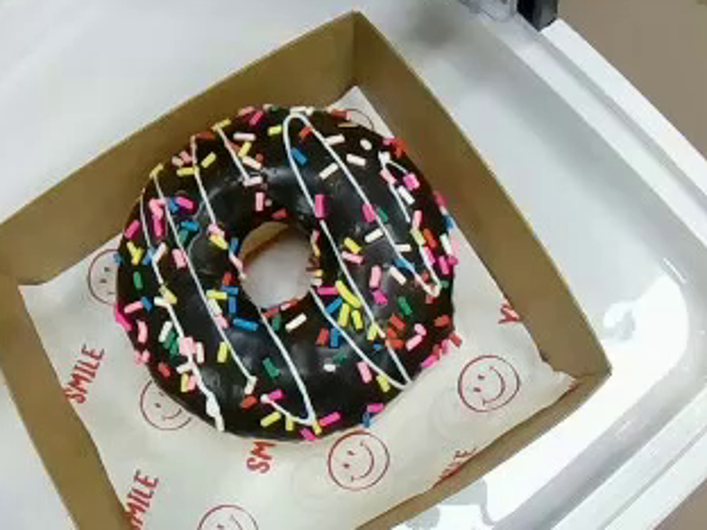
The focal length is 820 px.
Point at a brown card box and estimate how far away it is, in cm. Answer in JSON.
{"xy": [75, 218], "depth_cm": 24.2}
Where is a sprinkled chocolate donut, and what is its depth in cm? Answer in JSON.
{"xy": [302, 370], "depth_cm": 20.9}
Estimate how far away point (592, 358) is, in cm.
20.7
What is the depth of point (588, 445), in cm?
22.2
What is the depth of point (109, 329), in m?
0.252
